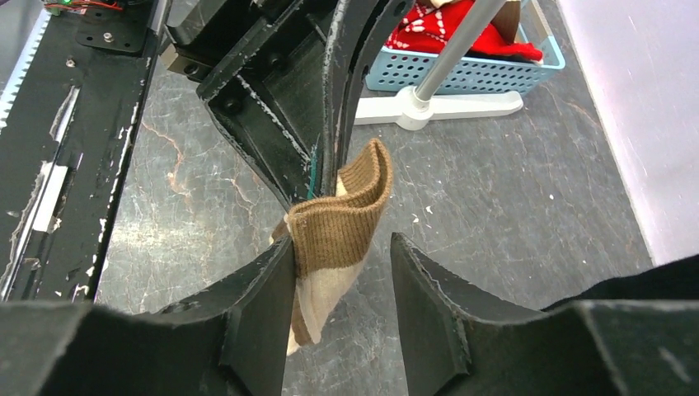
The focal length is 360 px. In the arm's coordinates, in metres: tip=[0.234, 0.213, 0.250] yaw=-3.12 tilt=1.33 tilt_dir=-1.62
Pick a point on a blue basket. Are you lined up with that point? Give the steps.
Blue basket: at (481, 76)
Spot straight below the gripper: (343, 239)
Gap right in the picture ≈ 0.249 m
Gap up in the picture ≈ 0.320 m
Picture right, in the arm's axes = (cos(yaw), sin(yaw)) = (cos(-3.12), sin(-3.12)) = (-1.000, -0.022)
Picture up, in the arm's axes = (-sin(yaw), cos(yaw)) = (0.022, -1.000)
Move = gap right · picture right + gap up · picture up = 0.249 · (-1.000, -0.022) + 0.320 · (0.022, -1.000) = (-0.242, -0.325) m
New position = tip + move = (0.234, 0.213) + (-0.242, -0.325) = (-0.008, -0.112) m
Distance to move = √((-0.242)² + (-0.325)²) = 0.405 m
Lined up (within 0.02 m)? 0.405 ≥ 0.02, so no
